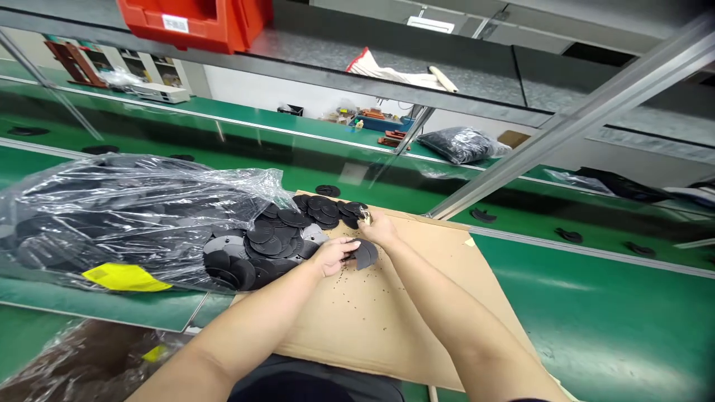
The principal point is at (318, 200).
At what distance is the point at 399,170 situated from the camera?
6.484 feet

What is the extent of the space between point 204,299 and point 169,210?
0.214 m

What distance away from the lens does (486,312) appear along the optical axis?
0.235m

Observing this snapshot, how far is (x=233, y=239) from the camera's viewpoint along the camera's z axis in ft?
1.129

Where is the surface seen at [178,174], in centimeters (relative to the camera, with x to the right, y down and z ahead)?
(-25.4, -6.2, 31.9)

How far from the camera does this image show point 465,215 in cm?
63.8

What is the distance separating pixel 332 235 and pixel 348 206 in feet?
0.434

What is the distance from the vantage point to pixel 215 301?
0.992 ft

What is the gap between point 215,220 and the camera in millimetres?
326

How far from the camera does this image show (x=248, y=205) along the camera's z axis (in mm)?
353

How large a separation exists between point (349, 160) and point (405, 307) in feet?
5.081

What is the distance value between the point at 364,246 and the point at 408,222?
0.778ft

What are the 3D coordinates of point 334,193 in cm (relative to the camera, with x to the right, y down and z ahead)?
(5.7, -3.1, 60.3)

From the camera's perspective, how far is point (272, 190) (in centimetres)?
36.6

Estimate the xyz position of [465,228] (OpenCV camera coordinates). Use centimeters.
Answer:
(46.1, 11.7, 54.5)

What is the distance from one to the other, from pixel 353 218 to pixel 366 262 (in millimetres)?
194

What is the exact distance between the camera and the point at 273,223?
39.6 centimetres
